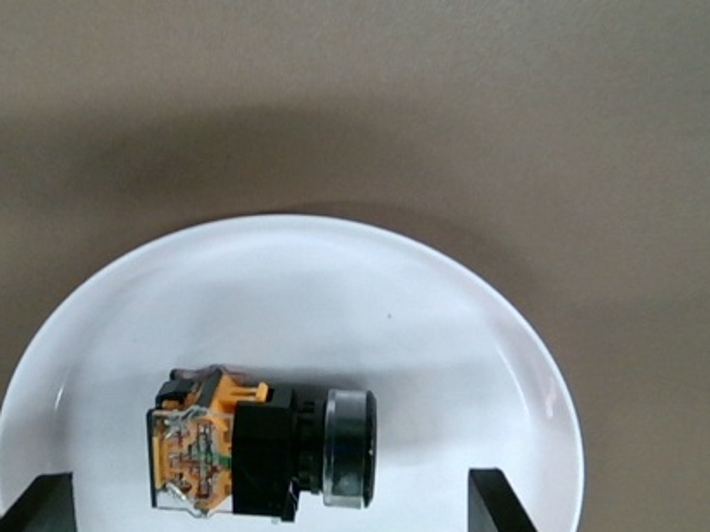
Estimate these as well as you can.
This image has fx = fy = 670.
Input: If I'm looking through this camera, how far away is the spot at pixel 54,251 (millimeters)? Answer in a sentence.
Output: The z-distance from the camera to the spot at pixel 54,251 is 204 millimetres.
Input: Tell me the distance from the viewpoint to the switch at 259,444. (Unit: millimeters) Answer in a sentence.
Output: As far as I can tell, the switch at 259,444 is 192 millimetres from the camera.
Input: depth of the spot at pixel 209,432
(Unit: millimeters) Answer in a sentence.
Output: Looking through the camera, the spot at pixel 209,432 is about 192 millimetres away.
Input: Give me the range from the camera to the spot at pixel 443,90. (Unit: millimeters) Answer in a sentence.
Output: The z-distance from the camera to the spot at pixel 443,90 is 196 millimetres.
Input: Would the spot at pixel 667,519 be farther from the viewpoint than the spot at pixel 303,201? (yes/no)
Output: yes
Input: Using depth, how far is the spot at pixel 667,519 from the switch at 259,444 (millimeters)? Answer in a sentence.
Output: The real-world distance between the spot at pixel 667,519 and the switch at 259,444 is approximately 152 millimetres.
